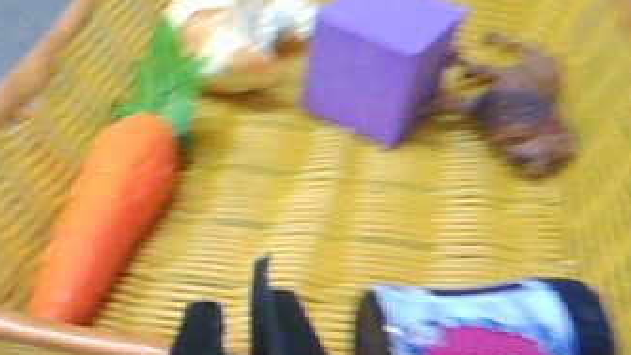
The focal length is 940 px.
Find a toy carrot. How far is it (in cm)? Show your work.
Position in the image: (124, 182)
Opposite edges: (83, 159), (167, 201)
Apparent span = √((167 - 83)² + (201 - 159)²) = 94 px
Actual span ≈ 4.0 cm
Depth = focal length · actual span / apparent span = 940 · 4.0 / 94 = 40.0 cm
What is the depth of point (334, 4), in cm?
48.4
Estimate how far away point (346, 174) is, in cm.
46.5
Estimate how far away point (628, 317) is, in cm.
35.1
